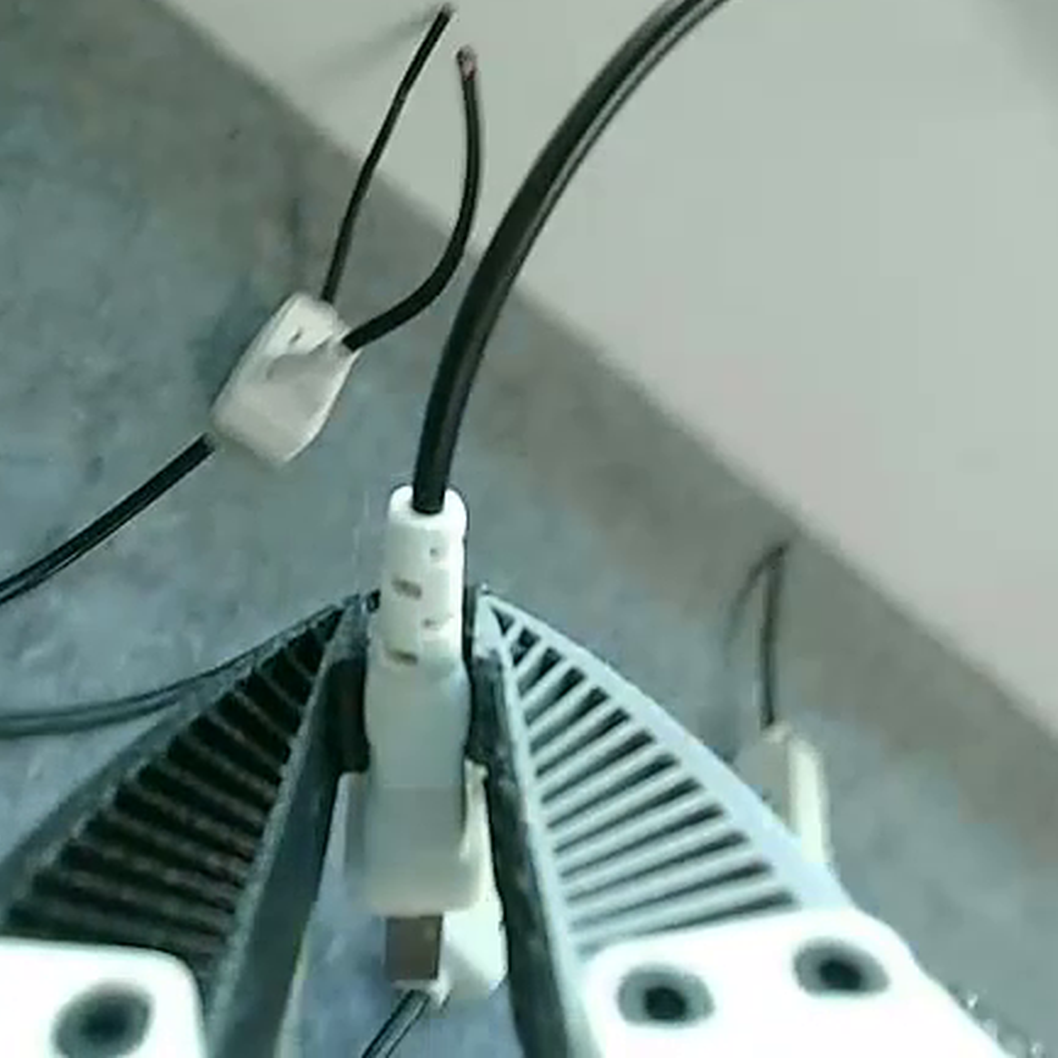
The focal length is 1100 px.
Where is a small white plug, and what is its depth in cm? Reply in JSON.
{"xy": [272, 409], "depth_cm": 32.5}
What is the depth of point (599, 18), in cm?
40.3
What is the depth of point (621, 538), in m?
0.440
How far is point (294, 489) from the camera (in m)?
0.349
